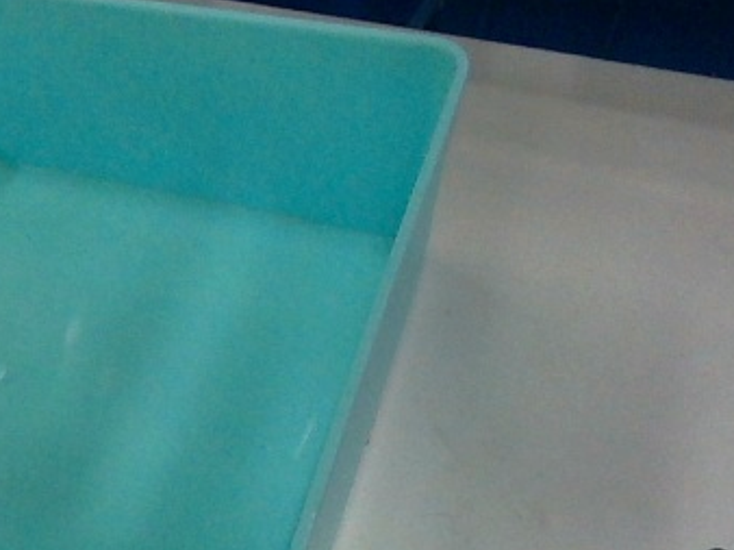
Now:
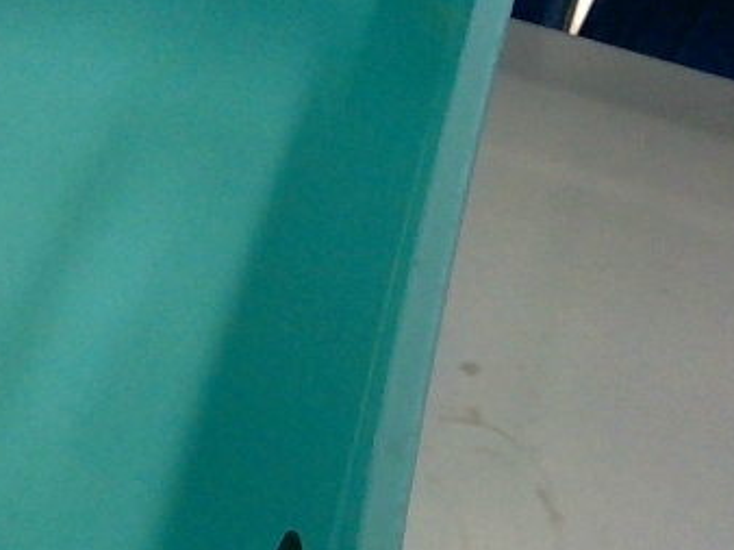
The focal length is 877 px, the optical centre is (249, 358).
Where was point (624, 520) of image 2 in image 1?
[510, 386]
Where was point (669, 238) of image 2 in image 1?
[554, 172]
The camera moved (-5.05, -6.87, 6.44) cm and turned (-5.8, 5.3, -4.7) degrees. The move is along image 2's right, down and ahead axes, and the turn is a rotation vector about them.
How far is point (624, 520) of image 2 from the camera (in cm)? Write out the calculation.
In image 1: (510, 386)
Lens distortion: small
With the camera's turn undone = (510, 386) rotated by (5.8, -5.3, 4.7) degrees = (425, 315)
Disparity in y = 315 - 520 = -205 px
Pixels from centre = 315 - 358 = -43 px
Depth = (focal length * move down - pixels from centre * move ahead) / disparity = (877 * (-6.87) - (-43) * 6.44) / (-205) = (-6024.99 - (-276.92)) / (-205) = -5748.07 / (-205) = 28.0 cm
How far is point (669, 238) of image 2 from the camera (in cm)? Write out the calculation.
In image 1: (554, 172)
Lens distortion: small
With the camera's turn undone = (554, 172) rotated by (5.8, -5.3, 4.7) degrees = (490, 106)
Disparity in x = 490 - 669 = -179 px
Pixels from centre = 490 - 249 = 241 px
Depth = (focal length * move right - pixels from centre * move ahead) / disparity = (877 * (-5.05) - 241 * 6.44) / (-179) = (-4428.85 - 1552.04) / (-179) = -5980.89 / (-179) = 33.4 cm
